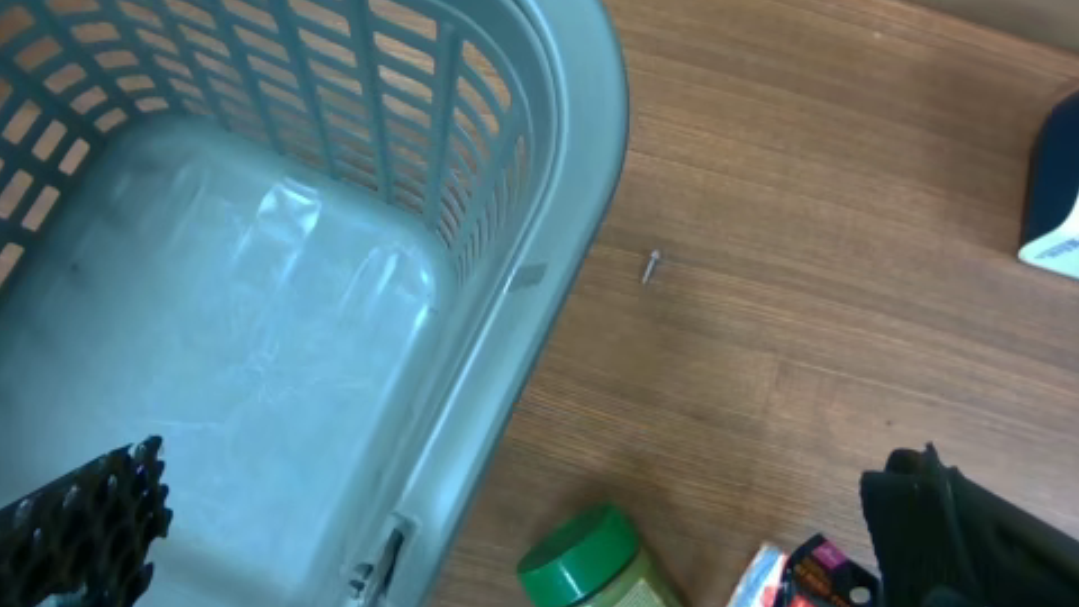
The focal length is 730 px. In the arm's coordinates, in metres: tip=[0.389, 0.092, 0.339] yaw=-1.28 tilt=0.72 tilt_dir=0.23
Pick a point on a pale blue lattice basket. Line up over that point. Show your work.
Pale blue lattice basket: at (558, 52)
Spot straight below the gripper: (491, 463)
Offset right in the image ≈ 0.017 m
Offset up in the image ≈ 0.103 m
Image right, in the arm's axes = (cos(yaw), sin(yaw)) = (cos(-1.28), sin(-1.28)) = (0.287, -0.958)
Image up, in the arm's axes = (-sin(yaw), cos(yaw)) = (0.958, 0.287)
Move = offset right * image right + offset up * image up = 0.017 * (0.287, -0.958) + 0.103 * (0.958, 0.287) = (0.104, 0.013) m
New position = tip + move = (0.389, 0.092) + (0.104, 0.013) = (0.493, 0.105) m
Distance to move = sqrt(0.104^2 + 0.013^2) = 0.105 m
Already lined up (within 0.02 m)? 0.105 >= 0.02, so no
